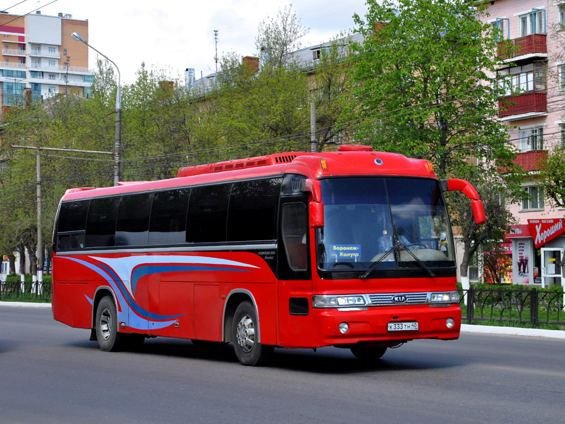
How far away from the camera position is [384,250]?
11.9 meters

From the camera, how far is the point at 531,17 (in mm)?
49312

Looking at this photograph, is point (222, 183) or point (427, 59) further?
point (427, 59)

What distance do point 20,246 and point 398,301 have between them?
62.7m

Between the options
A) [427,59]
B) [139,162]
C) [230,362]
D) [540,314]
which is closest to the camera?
[230,362]

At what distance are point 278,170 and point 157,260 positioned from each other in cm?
371

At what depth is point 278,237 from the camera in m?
12.4

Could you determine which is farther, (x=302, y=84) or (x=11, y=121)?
(x=11, y=121)

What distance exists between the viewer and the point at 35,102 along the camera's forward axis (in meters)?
68.0

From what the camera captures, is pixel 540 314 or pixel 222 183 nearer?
pixel 222 183

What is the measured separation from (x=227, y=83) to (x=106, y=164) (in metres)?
11.0

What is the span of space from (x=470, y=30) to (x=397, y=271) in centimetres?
2907

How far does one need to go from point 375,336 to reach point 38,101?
6037 centimetres

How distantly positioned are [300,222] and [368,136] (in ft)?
93.4

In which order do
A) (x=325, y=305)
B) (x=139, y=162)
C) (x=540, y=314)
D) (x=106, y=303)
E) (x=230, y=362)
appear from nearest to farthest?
(x=325, y=305) < (x=230, y=362) < (x=106, y=303) < (x=540, y=314) < (x=139, y=162)

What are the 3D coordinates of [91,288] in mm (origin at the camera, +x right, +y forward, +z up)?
(-3811, 17578, -1528)

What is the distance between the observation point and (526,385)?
34.6 feet

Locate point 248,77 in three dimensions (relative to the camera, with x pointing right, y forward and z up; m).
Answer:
(-1.88, 48.72, 7.44)

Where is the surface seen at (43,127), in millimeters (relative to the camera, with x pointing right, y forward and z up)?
(-17436, 64250, 6188)

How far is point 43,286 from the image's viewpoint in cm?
4603

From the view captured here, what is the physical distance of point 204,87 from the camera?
55469 millimetres

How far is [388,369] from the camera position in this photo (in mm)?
12297

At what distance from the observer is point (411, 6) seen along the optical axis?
39906 mm
